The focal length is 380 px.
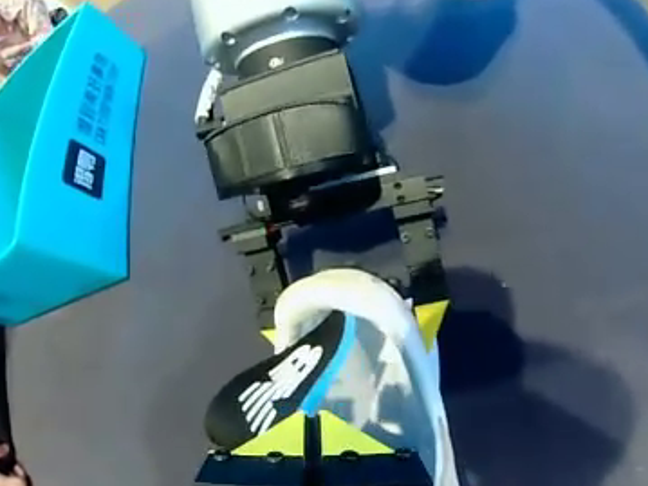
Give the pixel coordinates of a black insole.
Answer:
(278, 387)

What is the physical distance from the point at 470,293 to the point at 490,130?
0.133m

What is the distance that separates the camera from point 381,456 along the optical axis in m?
0.086

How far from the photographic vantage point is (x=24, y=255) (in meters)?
0.254

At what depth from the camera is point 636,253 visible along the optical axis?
214mm

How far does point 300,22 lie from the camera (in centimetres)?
17.4

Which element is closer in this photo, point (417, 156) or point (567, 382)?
point (567, 382)

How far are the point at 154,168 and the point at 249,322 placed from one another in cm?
22.1

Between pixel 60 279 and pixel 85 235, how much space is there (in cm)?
5.8

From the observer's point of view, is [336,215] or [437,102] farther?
[437,102]

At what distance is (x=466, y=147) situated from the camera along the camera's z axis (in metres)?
0.284

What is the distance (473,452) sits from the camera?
0.218m

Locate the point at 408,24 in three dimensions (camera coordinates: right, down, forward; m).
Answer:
(0.087, -0.225, 0.339)

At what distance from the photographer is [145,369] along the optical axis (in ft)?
1.068

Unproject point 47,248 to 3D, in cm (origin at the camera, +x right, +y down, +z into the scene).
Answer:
(-24.0, 0.1, 27.0)

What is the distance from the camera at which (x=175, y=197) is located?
371mm

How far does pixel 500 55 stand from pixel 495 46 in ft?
0.042

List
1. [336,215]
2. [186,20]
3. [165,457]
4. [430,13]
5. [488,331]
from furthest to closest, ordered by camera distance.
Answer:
[186,20], [430,13], [165,457], [488,331], [336,215]
